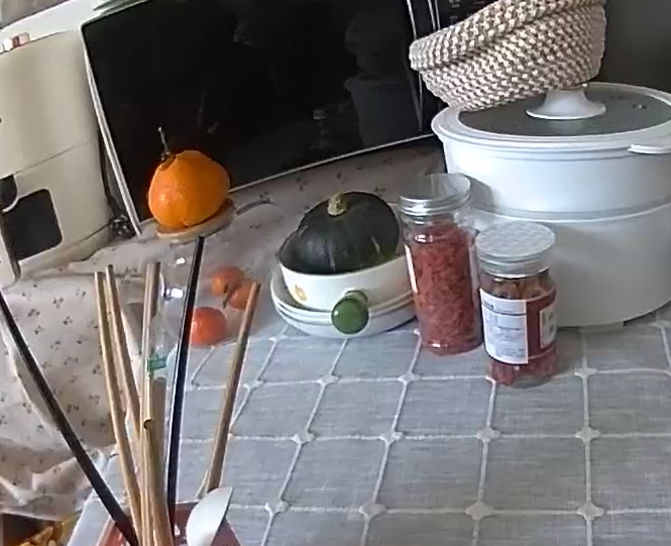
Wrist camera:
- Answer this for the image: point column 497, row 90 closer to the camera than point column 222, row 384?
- yes
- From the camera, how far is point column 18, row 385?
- 69.9 centimetres
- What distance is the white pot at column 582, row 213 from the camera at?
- 44.5 centimetres
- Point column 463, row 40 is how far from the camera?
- 46.7 centimetres
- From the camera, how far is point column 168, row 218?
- 58.7 centimetres
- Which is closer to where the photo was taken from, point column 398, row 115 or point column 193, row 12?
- point column 193, row 12
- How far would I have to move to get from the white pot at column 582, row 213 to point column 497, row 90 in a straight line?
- 12.3 centimetres
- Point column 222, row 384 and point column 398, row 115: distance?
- 35.6 centimetres
